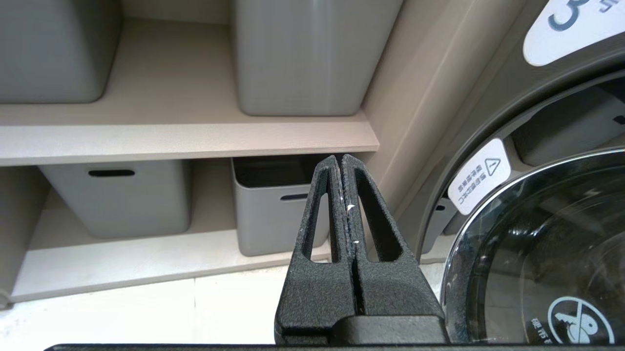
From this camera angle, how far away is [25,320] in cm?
67.1

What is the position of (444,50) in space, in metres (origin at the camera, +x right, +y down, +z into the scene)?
(0.175, -0.166, 0.427)

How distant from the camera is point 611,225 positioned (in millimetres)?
271

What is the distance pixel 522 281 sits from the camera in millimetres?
344

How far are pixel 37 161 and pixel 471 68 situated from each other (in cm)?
61.1

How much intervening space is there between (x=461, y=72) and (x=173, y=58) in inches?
21.17

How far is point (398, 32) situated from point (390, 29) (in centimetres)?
2.7

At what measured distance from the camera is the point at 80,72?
47.1 cm

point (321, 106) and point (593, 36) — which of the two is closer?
point (593, 36)

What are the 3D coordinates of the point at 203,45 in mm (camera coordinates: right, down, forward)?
(-245, -287, 702)

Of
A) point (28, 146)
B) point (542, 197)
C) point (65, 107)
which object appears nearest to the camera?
point (542, 197)

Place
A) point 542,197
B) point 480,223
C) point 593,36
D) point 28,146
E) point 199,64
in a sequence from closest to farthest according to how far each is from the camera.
point 593,36
point 542,197
point 480,223
point 28,146
point 199,64

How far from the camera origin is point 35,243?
2.407 feet

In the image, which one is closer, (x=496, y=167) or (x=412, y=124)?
(x=496, y=167)

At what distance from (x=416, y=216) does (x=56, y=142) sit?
1.816 ft

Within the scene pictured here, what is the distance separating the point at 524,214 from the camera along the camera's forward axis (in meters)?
0.337

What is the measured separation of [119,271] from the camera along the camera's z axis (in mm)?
736

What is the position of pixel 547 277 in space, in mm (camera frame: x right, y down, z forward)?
(235, 104, 316)

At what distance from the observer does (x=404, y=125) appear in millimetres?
520

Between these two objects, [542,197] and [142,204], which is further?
[142,204]

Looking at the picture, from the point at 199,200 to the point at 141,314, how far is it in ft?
1.025

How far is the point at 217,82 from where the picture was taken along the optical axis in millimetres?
618

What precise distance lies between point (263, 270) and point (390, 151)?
0.494m
